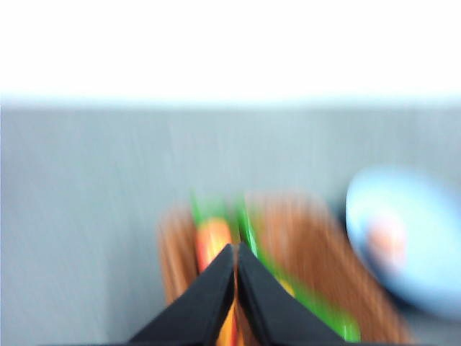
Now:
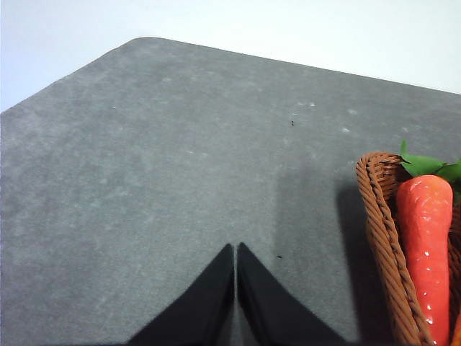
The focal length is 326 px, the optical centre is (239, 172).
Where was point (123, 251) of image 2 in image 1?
out of view
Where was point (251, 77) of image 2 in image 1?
[80, 141]
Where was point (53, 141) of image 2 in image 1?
out of view
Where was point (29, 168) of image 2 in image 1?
out of view
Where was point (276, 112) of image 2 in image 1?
[108, 180]
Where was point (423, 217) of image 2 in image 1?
hidden
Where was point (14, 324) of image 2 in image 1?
out of view
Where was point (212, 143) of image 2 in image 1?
[39, 242]
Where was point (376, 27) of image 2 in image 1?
[189, 72]
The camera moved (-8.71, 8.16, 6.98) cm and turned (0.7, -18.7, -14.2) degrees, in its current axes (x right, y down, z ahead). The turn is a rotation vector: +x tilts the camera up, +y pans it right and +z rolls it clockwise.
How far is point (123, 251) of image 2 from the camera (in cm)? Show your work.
In image 1: out of view, so can't triangulate
Depth ≈ 25.9 cm
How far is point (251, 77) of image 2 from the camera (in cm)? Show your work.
In image 1: (80, 141)
Lens distortion: small
Without the rotation = (80, 141) rotated by (-0.7, 18.7, 14.2) degrees = (207, 125)
Parallax in y = 125 - 77 = 48 px
Pixels from centre = 125 - 172 = -47 px
Depth = (focal length · move down - pixels from centre · move ahead) / parallax = (326 · 8.16 - (-47) · 6.98) / 48 = (2660.16 - (-328.06)) / 48 = 2988.22 / 48 = 62.3 cm
